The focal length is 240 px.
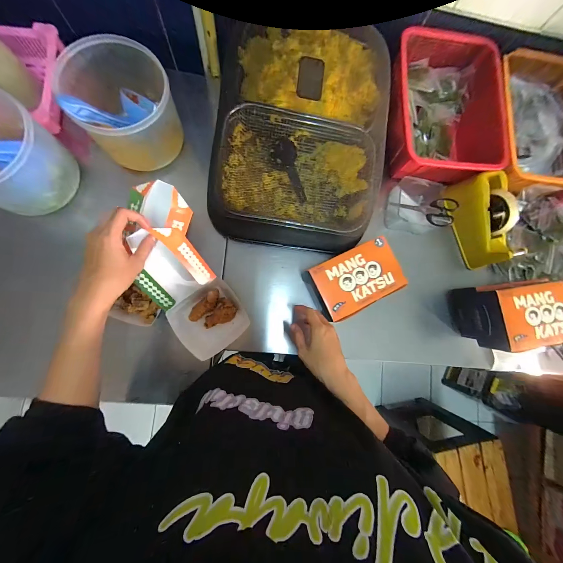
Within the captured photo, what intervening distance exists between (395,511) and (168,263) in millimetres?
419

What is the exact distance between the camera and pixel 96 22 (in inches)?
18.89

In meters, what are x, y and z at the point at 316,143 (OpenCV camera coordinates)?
(0.071, -0.281, 0.492)

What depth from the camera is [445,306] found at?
0.555 m

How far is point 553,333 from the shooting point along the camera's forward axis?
43.7 cm

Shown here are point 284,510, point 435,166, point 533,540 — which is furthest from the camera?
point 533,540

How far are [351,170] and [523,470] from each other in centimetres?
175.7

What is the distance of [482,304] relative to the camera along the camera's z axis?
1.558ft

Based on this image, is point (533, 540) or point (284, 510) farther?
point (533, 540)

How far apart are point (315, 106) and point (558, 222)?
649 mm

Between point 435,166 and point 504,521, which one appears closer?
point 435,166

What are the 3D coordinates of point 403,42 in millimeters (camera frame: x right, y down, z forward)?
(260, -507, 512)

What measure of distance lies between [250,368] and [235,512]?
24.3 centimetres

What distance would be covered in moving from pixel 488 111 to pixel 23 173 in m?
0.909

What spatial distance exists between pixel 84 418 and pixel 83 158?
21.46 inches

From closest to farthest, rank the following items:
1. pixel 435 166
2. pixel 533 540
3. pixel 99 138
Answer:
pixel 99 138
pixel 435 166
pixel 533 540

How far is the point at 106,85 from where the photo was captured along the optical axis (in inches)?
17.51

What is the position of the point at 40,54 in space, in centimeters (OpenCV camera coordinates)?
(-48.0, -45.2, 48.2)

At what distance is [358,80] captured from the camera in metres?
0.491

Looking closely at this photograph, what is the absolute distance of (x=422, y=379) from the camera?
4.975 feet

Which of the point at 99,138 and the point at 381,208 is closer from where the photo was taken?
the point at 99,138

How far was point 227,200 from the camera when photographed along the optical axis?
1.539 feet

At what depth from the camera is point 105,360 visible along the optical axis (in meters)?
0.440
